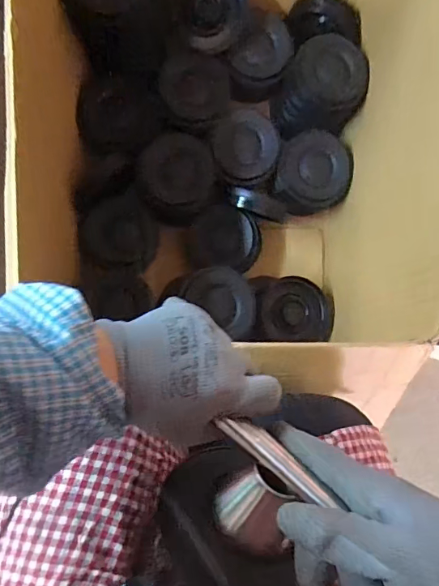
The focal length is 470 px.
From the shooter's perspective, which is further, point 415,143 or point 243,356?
point 415,143

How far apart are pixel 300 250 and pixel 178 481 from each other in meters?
0.58

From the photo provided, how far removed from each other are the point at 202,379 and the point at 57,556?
0.583 ft

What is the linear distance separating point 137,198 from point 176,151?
10.1 centimetres

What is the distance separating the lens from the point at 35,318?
232 millimetres

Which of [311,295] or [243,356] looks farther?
[311,295]

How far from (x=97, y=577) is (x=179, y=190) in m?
0.62

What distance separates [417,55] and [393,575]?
2.152ft

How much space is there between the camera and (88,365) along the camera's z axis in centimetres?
22.1

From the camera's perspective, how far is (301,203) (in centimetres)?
82.0

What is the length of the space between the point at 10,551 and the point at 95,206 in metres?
0.58

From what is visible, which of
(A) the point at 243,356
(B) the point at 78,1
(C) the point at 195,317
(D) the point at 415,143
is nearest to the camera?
(C) the point at 195,317

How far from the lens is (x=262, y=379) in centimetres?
28.9

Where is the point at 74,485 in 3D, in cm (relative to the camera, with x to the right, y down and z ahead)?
(-10.8, 14.3, 32.6)

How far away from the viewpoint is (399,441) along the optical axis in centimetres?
120.5

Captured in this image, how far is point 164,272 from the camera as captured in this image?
30.95 inches

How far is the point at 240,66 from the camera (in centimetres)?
82.3

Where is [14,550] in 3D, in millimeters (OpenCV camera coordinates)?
(-150, 188, 311)

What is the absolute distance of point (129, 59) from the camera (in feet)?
2.56

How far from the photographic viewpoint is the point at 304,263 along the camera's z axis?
2.842 ft

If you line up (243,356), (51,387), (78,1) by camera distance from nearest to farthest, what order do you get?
(51,387)
(243,356)
(78,1)

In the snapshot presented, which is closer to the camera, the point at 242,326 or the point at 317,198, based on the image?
the point at 242,326

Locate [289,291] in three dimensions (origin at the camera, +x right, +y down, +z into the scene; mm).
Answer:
(117, 1, 804)
